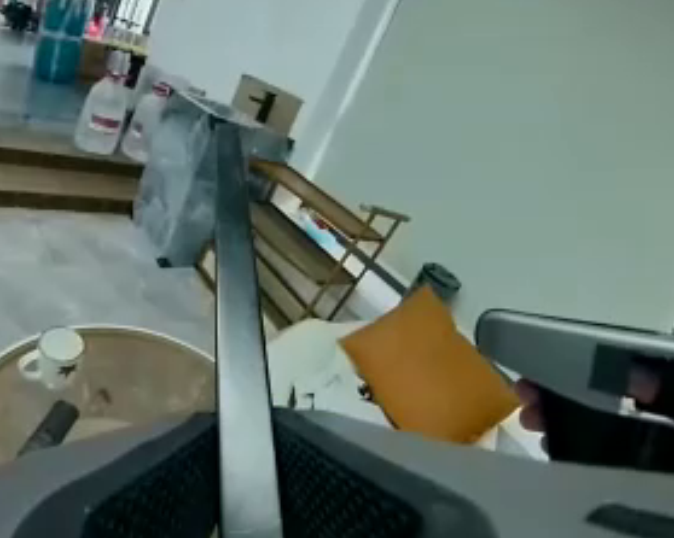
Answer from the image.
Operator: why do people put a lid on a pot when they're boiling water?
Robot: it keeps the heat in so the water boils faster.
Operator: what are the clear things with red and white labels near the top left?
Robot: they look like big plastic bottles.
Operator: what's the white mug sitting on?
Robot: a round table
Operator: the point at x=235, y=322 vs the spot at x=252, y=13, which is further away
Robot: spot at x=252, y=13
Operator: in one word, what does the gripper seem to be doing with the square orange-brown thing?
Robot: holding
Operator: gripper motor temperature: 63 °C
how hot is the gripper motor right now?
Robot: 63 °C
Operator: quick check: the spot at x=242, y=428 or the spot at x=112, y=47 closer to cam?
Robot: spot at x=242, y=428
